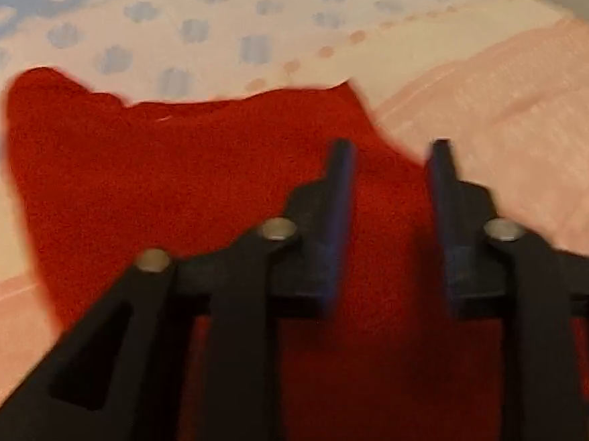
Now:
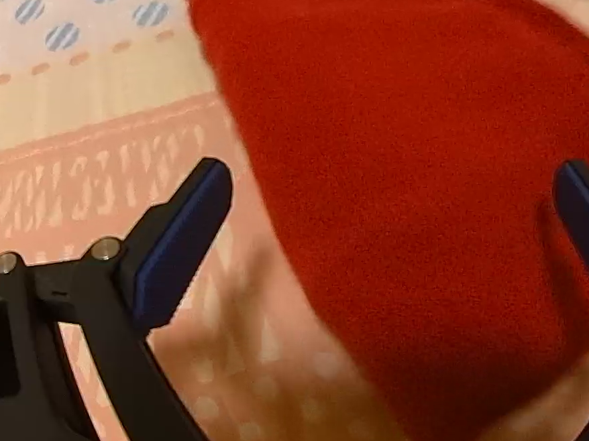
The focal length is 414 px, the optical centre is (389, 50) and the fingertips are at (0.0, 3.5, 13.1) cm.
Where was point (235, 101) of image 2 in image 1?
[50, 287]
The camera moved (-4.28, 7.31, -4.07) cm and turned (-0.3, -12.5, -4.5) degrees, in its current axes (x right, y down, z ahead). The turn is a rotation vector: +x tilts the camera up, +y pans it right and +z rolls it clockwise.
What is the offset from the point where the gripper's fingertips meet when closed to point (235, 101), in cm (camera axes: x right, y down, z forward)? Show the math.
In image 1: (50, 287)
Lens distortion: too large to triangulate
Depth ≈ 17.2 cm
Right of the camera ≈ -6.8 cm
Down from the camera ≈ 2.2 cm
From the fingertips = (right, down, depth) - fingertips = (-6.8, 2.2, 17.2) - (0.0, 3.5, 13.1) = (-6.8, -1.3, 4.1) cm
Is that point where the fingertips would close? no
